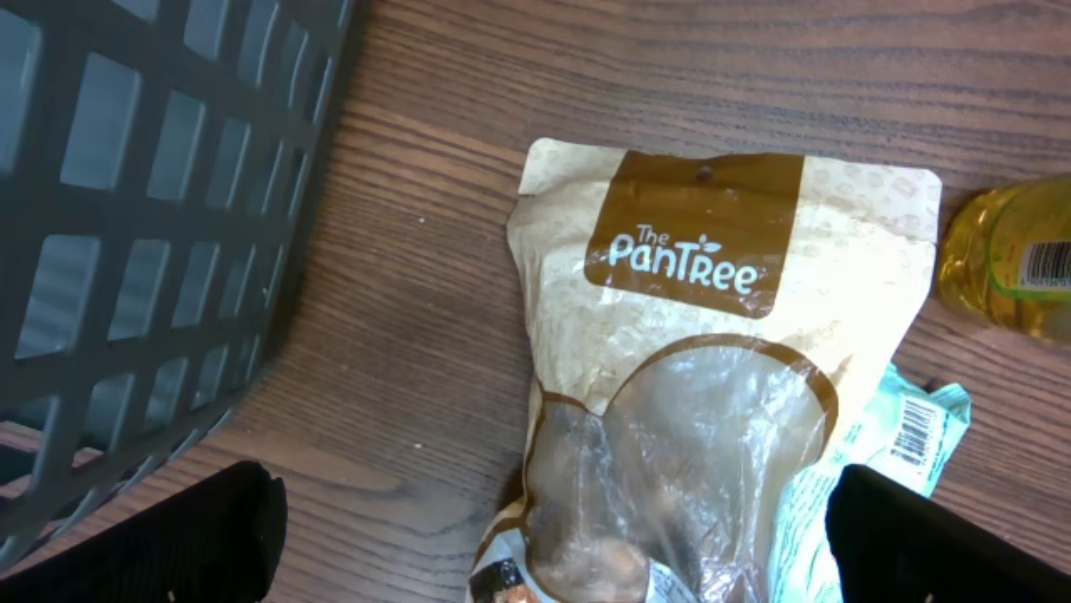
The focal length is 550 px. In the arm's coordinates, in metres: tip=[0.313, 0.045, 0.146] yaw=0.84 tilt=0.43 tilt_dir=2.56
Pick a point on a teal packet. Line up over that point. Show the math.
Teal packet: at (901, 441)
Going straight down, the gripper lands at: (555, 383)
Gap right in the picture: about 0.139 m
Gap up in the picture: about -0.023 m
Picture right, in the arm's axes = (cos(yaw), sin(yaw)) = (cos(0.84), sin(0.84)) = (0.667, 0.745)
Picture up, in the arm's axes = (-sin(yaw), cos(yaw)) = (-0.745, 0.667)
Move = gap right * picture right + gap up * picture up = 0.139 * (0.667, 0.745) + (-0.023) * (-0.745, 0.667) = (0.110, 0.088) m
Goal = tip + move = (0.313, 0.045) + (0.110, 0.088) = (0.423, 0.133) m
Distance to move = sqrt(0.110^2 + 0.088^2) = 0.141 m
Already lined up (within 0.02 m)? 0.141 >= 0.02, so no
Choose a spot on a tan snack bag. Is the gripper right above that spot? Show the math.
Tan snack bag: at (727, 270)
Going straight down, the gripper lands at: (555, 383)
Gap right in the picture: about 0.062 m
Gap up in the picture: about 0.043 m
Picture right, in the arm's axes = (cos(yaw), sin(yaw)) = (cos(0.84), sin(0.84)) = (0.667, 0.745)
Picture up, in the arm's axes = (-sin(yaw), cos(yaw)) = (-0.745, 0.667)
Move = gap right * picture right + gap up * picture up = 0.062 * (0.667, 0.745) + 0.043 * (-0.745, 0.667) = (0.009, 0.075) m
Goal = tip + move = (0.313, 0.045) + (0.009, 0.075) = (0.322, 0.120) m
Distance to move = sqrt(0.009^2 + 0.075^2) = 0.076 m
Lined up (within 0.02 m)? 0.076 >= 0.02, so no
